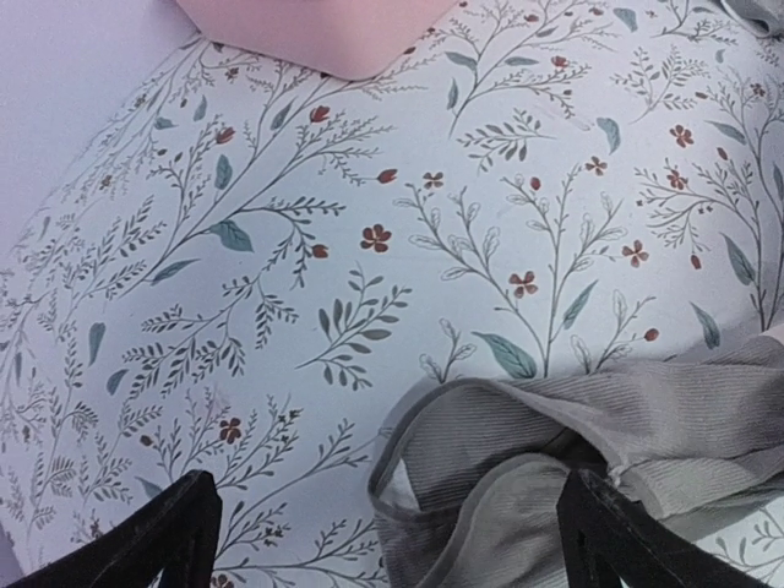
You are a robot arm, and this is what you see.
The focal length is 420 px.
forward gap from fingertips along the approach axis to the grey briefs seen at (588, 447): 46 millimeters
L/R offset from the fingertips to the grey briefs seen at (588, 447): Right by 82 millimeters
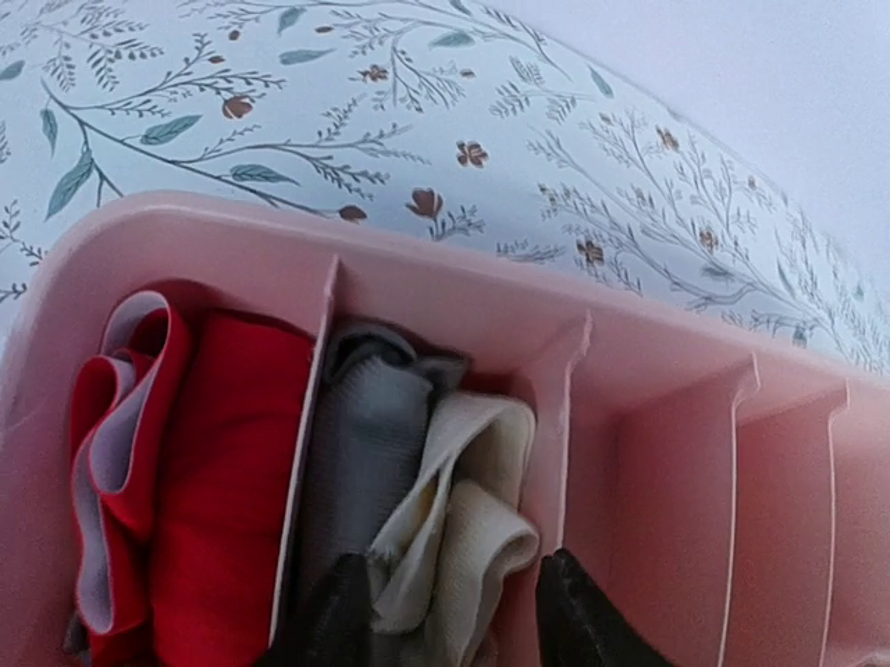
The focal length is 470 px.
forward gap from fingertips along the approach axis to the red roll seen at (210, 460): 14 millimeters
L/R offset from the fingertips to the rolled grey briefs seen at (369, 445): Left by 20 millimeters
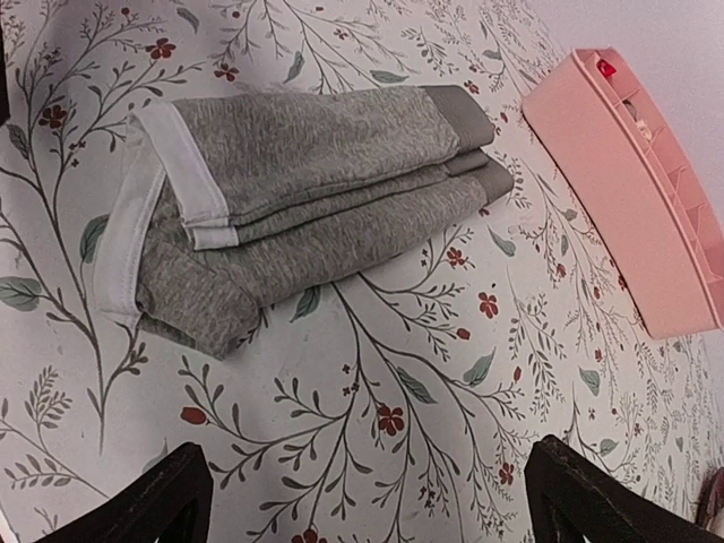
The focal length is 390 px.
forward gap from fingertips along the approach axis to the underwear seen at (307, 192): 106 millimeters
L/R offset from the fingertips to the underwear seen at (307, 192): Left by 26 millimeters
